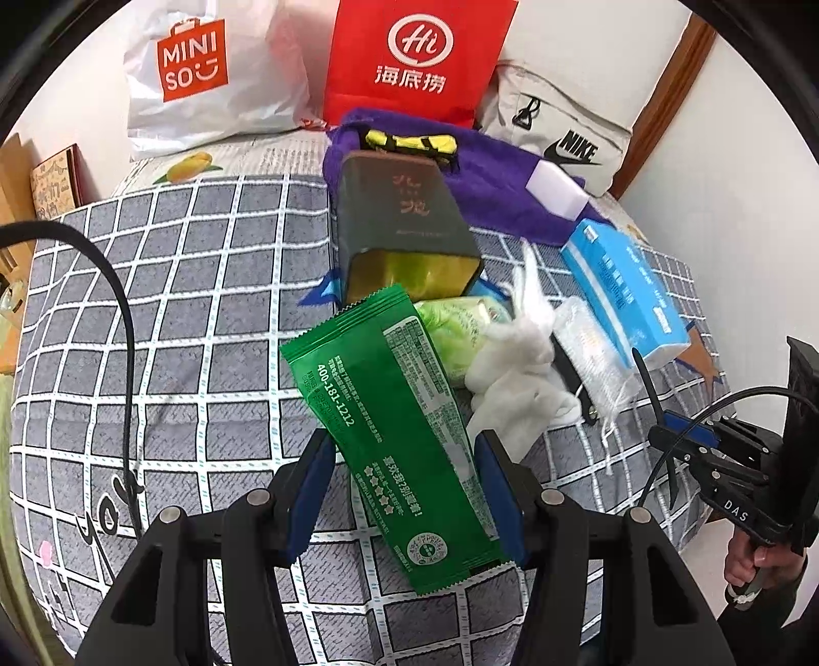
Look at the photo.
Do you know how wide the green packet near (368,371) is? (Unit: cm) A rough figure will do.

It measures about 4 cm.

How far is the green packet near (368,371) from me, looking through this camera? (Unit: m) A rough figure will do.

That's 0.11 m.

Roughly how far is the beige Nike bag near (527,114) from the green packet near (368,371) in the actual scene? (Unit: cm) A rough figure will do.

About 50 cm.

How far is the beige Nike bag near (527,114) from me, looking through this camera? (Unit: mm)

About 355 mm.

